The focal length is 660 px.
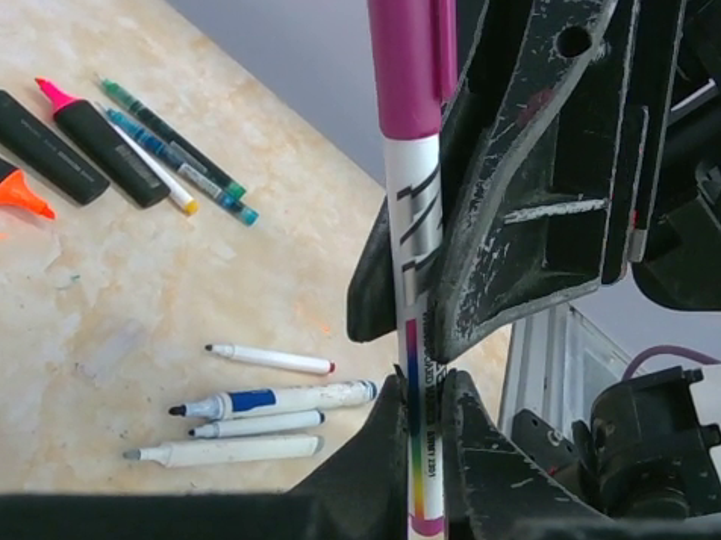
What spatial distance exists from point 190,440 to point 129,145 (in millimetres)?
193

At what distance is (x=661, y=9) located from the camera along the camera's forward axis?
0.564 feet

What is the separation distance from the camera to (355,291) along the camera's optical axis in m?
0.130

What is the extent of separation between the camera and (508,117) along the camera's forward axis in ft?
0.467

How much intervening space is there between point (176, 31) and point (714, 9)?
0.453 metres

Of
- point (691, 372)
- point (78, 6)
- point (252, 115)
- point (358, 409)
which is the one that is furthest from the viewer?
point (252, 115)

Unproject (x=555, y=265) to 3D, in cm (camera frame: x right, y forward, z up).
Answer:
(5.3, 17.5, 0.1)

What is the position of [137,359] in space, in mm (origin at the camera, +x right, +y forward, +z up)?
(-115, 352, -47)

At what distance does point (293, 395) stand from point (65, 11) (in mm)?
326

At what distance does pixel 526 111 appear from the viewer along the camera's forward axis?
143 mm

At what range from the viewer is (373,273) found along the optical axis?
130mm

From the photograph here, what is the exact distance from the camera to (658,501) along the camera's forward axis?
34.2 centimetres

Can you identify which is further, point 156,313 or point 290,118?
point 290,118

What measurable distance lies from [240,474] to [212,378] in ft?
0.186

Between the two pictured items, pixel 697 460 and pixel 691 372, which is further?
pixel 691 372

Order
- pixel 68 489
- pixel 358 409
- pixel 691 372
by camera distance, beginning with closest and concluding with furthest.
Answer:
pixel 68 489
pixel 691 372
pixel 358 409

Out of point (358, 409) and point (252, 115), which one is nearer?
point (358, 409)

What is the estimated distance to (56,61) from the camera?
0.457 metres

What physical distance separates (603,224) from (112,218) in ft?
1.023

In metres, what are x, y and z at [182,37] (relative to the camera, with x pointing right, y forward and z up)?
(-0.144, 0.567, 0.191)

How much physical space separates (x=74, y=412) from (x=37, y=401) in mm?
17

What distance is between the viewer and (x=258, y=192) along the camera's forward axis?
0.501m

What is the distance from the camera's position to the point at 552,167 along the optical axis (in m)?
0.171
